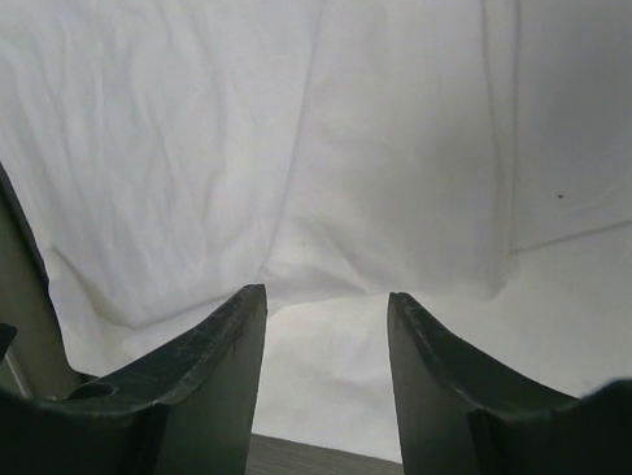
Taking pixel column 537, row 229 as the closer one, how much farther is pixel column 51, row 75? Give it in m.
About 0.203 metres
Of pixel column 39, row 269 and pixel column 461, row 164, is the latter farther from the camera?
No
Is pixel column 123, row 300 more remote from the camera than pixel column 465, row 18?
Yes
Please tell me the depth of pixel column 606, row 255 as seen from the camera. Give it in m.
About 0.143 metres
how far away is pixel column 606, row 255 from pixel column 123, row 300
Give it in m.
About 0.362 metres
